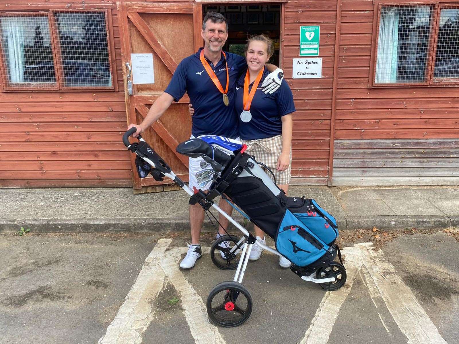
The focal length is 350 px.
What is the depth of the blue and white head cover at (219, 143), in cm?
265.2
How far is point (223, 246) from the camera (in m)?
3.408
